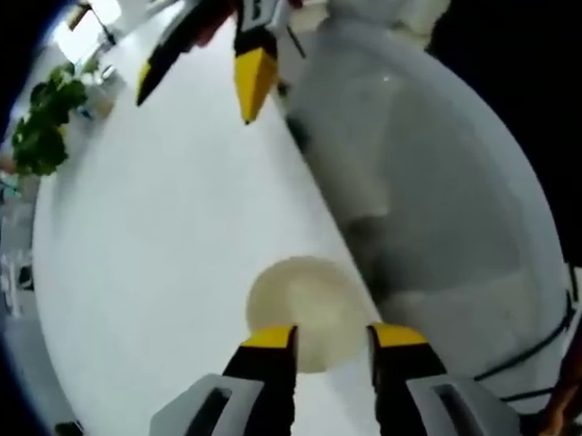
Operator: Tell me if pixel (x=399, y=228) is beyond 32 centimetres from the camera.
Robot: no
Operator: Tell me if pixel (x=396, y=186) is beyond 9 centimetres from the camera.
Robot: yes
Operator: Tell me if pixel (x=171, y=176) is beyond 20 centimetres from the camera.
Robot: yes
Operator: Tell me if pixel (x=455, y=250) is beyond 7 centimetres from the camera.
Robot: yes
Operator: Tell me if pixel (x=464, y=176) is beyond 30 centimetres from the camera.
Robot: no
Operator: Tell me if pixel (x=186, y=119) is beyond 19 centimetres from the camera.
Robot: yes
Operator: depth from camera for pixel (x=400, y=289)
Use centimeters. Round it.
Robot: 20 centimetres
